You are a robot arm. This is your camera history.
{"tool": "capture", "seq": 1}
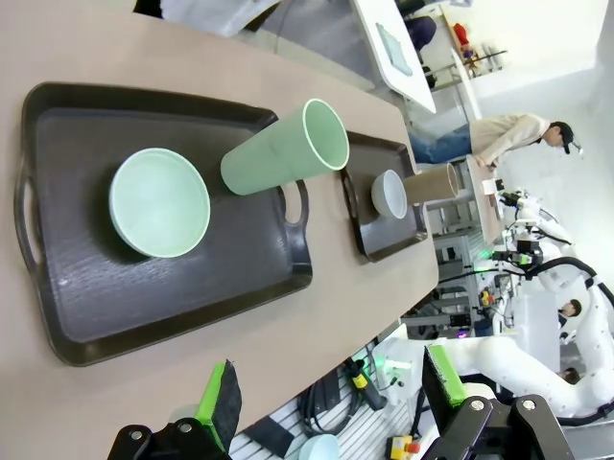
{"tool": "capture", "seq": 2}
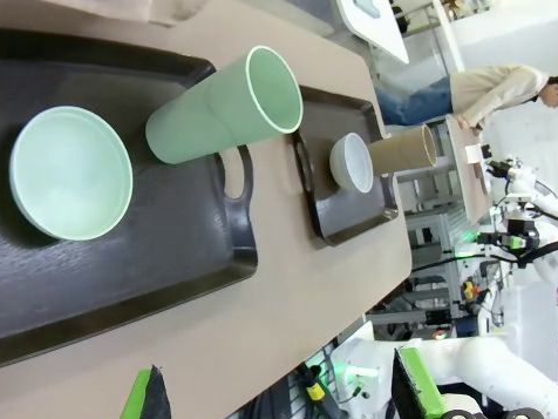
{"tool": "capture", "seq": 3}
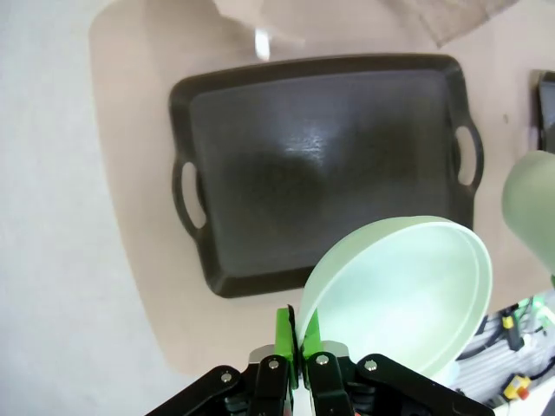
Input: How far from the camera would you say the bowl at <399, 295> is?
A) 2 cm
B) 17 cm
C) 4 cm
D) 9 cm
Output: B)
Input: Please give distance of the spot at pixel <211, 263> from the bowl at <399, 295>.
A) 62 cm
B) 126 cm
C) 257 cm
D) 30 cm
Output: D)
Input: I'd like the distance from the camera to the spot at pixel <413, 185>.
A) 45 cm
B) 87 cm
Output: A)
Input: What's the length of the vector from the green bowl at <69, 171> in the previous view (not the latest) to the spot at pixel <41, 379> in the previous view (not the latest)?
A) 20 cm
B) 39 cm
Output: A)
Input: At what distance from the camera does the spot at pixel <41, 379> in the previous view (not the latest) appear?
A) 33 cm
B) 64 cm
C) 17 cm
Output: A)
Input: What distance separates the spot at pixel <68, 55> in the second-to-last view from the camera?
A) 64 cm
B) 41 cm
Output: B)
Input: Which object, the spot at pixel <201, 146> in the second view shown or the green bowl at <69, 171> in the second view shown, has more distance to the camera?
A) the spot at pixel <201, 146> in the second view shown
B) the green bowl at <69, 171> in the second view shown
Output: A)
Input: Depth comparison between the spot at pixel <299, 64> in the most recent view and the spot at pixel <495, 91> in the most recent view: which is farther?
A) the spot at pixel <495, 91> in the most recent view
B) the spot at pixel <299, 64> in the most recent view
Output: A)
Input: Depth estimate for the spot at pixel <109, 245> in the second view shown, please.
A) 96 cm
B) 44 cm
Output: B)
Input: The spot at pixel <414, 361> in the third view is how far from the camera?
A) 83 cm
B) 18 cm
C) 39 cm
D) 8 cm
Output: B)
